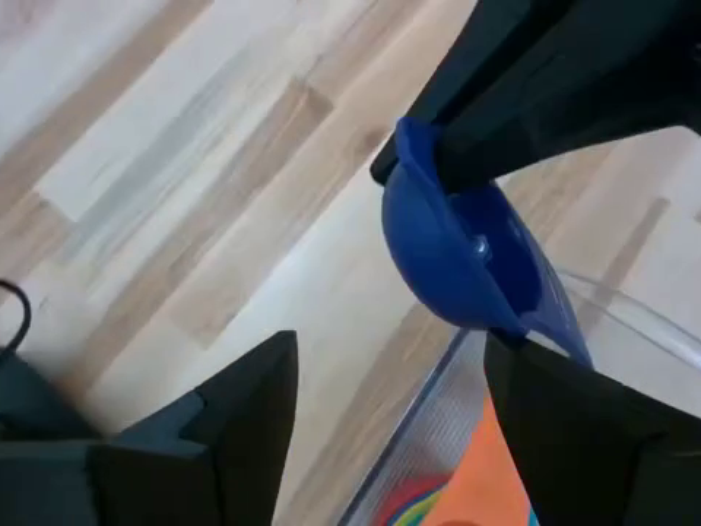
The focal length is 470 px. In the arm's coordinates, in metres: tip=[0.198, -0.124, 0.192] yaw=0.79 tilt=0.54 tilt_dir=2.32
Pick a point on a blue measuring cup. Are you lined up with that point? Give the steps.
Blue measuring cup: pixel (463, 263)
Going straight down, the gripper lands at: (356, 357)
Gap right in the image ≈ 0.014 m
Gap up in the image ≈ 0.018 m
Image right, in the arm's axes = (cos(yaw), sin(yaw)) = (cos(0.79), sin(0.79)) = (0.704, 0.710)
Image up, in the arm's axes = (-sin(yaw), cos(yaw)) = (-0.710, 0.704)
Move = gap right × image right + gap up × image up = 0.014 × (0.704, 0.710) + 0.018 × (-0.710, 0.704) = (-0.003, 0.023) m
Target = tip + move = (0.198, -0.124) + (-0.003, 0.023) = (0.195, -0.101) m
Distance to move = √((-0.003)² + 0.023²) = 0.023 m
Lined up (within 0.02 m)? 0.023 ≥ 0.02, so no
